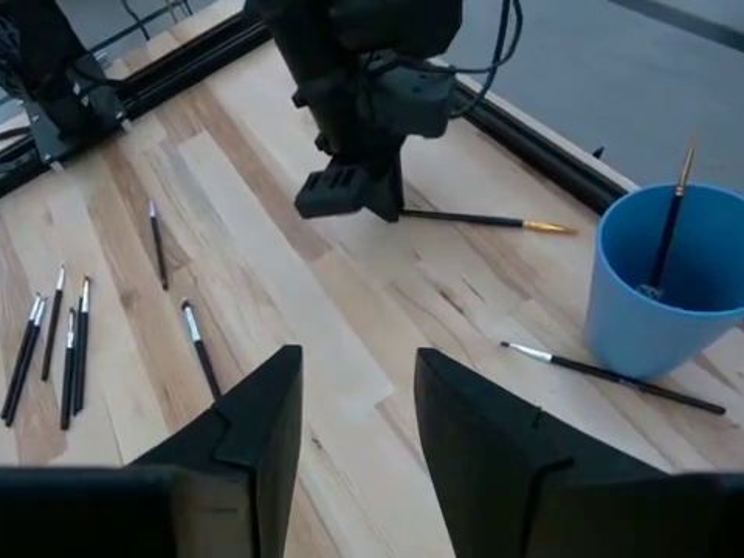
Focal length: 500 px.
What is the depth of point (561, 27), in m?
1.864
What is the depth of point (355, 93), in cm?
37.1
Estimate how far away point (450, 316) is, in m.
0.409
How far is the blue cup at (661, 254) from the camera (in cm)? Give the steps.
Actual size ≈ 8.8 cm
Endpoints: (621, 197), (719, 335)
Size in the image = √((719 - 621)² + (335 - 197)²) = 169 px
Distance from the camera = focal length × actual size / size in the image = 500 × 8.8 / 169 = 26.0 cm
